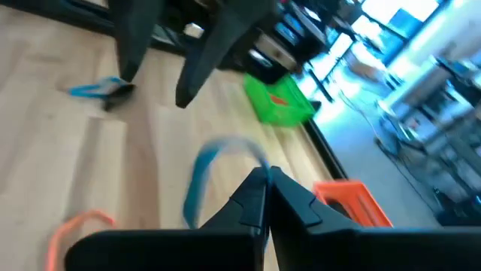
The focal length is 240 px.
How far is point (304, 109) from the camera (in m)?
0.482
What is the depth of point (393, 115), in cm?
343.3
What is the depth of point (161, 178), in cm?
29.9
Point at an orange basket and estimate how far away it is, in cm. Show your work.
Location: (348, 194)
Endpoints: (325, 183), (388, 220)
Size in pixels = sqrt((388 - 325)^2 + (220 - 183)^2) = 73 px
Actual size ≈ 11.0 cm
Depth = focal length * actual size / size in pixels = 240 * 11.0 / 73 = 36.2 cm
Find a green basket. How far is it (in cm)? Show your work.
Location: (289, 114)
Endpoints: (251, 100), (308, 101)
Size in pixels = sqrt((308 - 251)^2 + (101 - 100)^2) = 57 px
Actual size ≈ 12.3 cm
Depth = focal length * actual size / size in pixels = 240 * 12.3 / 57 = 51.8 cm
